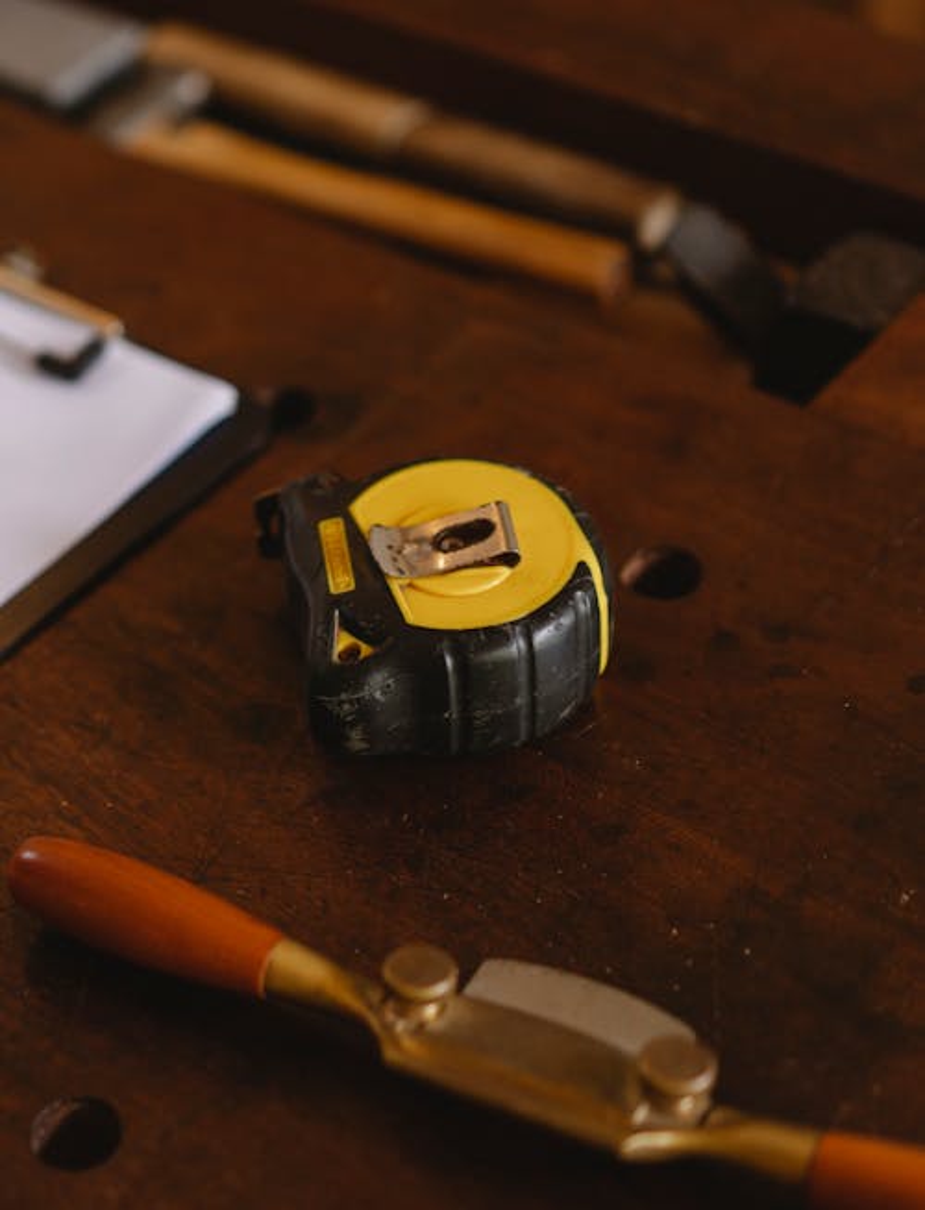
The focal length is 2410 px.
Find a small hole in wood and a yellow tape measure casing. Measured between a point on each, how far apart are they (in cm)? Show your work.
Small hole in wood: at (74, 1133), depth ≈ 47.9 cm
Yellow tape measure casing: at (487, 583), depth ≈ 52.0 cm
Offset across the image ≈ 13.7 cm
Depth offset = 52.0 − 47.9 = 4.1 cm
Total distance = √(offset across the image² + depth offset²) = √(13.7² + 4.1²) = 14.3 cm
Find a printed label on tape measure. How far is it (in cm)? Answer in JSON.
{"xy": [335, 555], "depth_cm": 53.2}
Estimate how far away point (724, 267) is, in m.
0.688
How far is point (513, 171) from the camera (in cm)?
78.9
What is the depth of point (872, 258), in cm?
66.9
